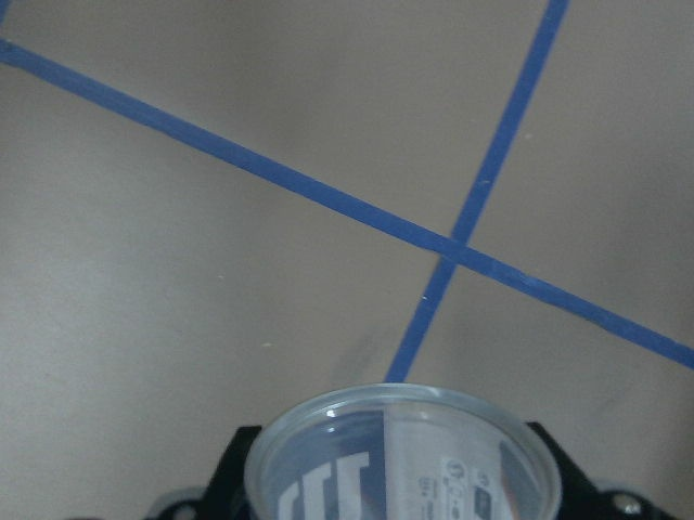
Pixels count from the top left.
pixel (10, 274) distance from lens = 24 cm
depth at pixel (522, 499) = 14 cm
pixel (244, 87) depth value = 24 cm
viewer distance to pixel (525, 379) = 26 cm
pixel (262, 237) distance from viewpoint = 25 cm
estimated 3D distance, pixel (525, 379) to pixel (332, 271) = 12 cm
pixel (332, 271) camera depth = 25 cm
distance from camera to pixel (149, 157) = 24 cm
